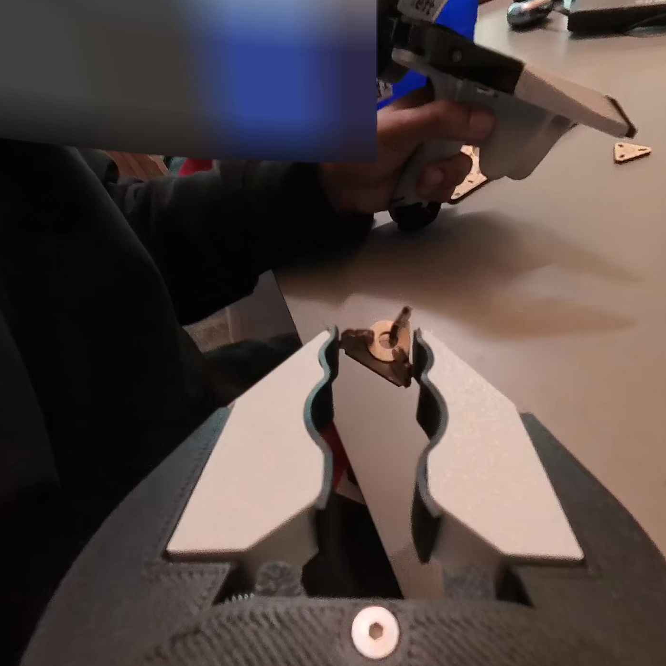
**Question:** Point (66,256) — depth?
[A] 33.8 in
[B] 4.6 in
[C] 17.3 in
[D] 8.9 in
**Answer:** D

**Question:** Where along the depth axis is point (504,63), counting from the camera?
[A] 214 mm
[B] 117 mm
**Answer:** A

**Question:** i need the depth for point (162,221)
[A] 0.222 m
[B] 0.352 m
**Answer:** B

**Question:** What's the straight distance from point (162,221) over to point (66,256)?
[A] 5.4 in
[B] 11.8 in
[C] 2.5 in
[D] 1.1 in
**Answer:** A

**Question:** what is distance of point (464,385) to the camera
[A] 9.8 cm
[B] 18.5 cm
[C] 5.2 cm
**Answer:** A

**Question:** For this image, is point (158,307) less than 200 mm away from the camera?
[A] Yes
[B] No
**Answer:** B

